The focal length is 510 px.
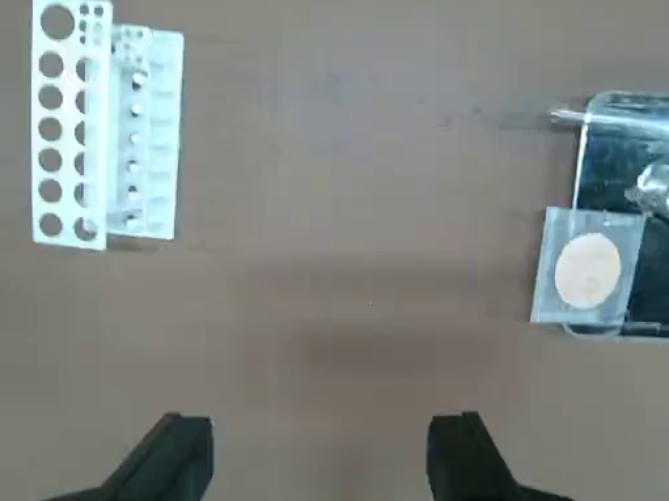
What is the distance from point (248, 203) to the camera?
1.863 ft

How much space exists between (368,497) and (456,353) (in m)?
0.215

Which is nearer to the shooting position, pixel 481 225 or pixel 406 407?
pixel 481 225

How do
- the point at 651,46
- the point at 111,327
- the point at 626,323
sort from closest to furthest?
the point at 651,46
the point at 626,323
the point at 111,327

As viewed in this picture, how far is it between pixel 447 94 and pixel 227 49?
0.779 feet

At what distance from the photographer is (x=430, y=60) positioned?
20.90 inches

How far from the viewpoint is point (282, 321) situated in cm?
58.7

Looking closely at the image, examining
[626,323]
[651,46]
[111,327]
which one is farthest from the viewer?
[111,327]

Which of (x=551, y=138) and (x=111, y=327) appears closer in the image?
(x=551, y=138)

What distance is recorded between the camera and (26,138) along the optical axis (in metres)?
0.574

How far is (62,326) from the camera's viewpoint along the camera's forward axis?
0.607 m

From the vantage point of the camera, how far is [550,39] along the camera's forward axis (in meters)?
0.519

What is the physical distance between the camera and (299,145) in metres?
0.554

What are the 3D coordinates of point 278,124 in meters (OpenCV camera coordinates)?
(-0.060, -0.135, 0.552)

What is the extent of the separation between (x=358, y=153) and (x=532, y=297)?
254 millimetres

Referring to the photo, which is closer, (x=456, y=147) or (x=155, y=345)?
(x=456, y=147)

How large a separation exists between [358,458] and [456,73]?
1.502ft

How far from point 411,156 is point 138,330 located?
0.374 metres

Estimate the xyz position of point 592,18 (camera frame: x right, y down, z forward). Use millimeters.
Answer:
(266, -239, 513)

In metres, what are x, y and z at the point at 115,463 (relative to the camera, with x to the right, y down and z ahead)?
(-0.273, 0.267, 0.634)

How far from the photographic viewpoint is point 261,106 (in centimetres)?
55.0

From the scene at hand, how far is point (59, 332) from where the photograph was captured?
1.996 ft

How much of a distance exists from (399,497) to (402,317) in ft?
0.766
